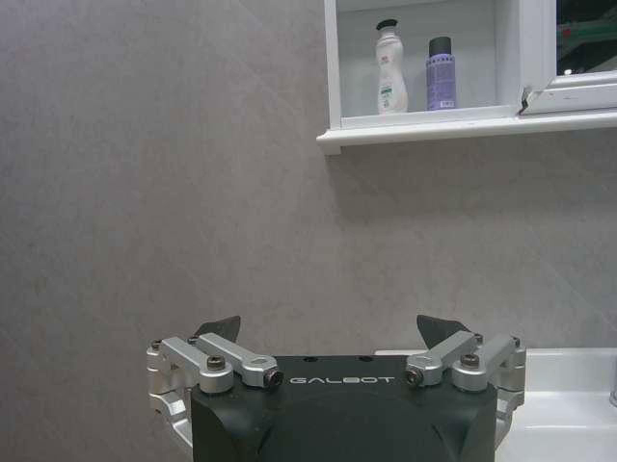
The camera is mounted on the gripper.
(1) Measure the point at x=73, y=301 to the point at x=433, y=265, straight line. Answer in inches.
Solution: 28.4 inches.
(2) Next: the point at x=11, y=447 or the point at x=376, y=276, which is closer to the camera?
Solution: The point at x=376, y=276.
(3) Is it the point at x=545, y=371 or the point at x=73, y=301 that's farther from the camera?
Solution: The point at x=73, y=301.
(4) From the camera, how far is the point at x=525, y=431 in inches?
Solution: 21.7 inches.
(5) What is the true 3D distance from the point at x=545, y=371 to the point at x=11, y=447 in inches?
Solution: 43.4 inches.
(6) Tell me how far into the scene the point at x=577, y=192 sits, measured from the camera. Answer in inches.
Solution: 25.0 inches.
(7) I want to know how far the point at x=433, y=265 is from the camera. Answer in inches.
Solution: 26.7 inches.
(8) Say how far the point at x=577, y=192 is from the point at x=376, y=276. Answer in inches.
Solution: 14.6 inches.
